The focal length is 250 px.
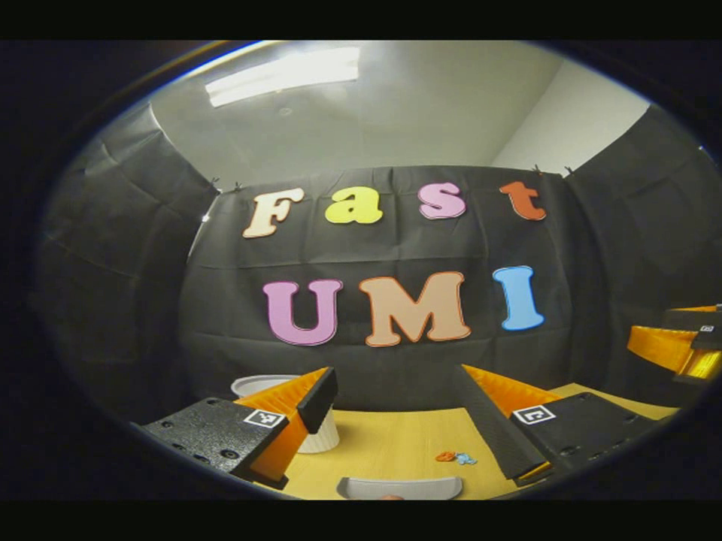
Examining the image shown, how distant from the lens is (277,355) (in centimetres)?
55.3

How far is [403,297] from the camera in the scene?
53.8 cm

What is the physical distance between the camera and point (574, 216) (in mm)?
509

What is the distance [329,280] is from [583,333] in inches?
29.39

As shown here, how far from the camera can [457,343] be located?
1.608ft

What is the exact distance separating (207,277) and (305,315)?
37.1 cm

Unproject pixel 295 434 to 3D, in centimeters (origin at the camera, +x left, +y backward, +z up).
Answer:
(3.1, -7.5, -7.8)

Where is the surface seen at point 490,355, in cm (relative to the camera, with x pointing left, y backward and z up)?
(-30.1, -46.9, -23.1)

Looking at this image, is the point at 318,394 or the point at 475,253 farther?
the point at 475,253

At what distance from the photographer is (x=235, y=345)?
0.574m

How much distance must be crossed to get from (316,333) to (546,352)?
59.7 cm

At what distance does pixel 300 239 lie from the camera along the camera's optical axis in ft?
2.064

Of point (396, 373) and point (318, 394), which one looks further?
point (396, 373)

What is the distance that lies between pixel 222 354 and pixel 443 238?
28.26 inches

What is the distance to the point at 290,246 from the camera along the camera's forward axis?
62.9cm

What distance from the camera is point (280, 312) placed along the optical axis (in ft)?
1.916

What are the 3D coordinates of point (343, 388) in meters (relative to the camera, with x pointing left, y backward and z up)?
(0.051, -0.506, -0.320)

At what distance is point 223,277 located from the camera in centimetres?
63.6

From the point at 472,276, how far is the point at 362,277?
0.878 feet

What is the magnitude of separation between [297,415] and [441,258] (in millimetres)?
528

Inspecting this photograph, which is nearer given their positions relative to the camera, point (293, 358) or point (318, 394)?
point (318, 394)
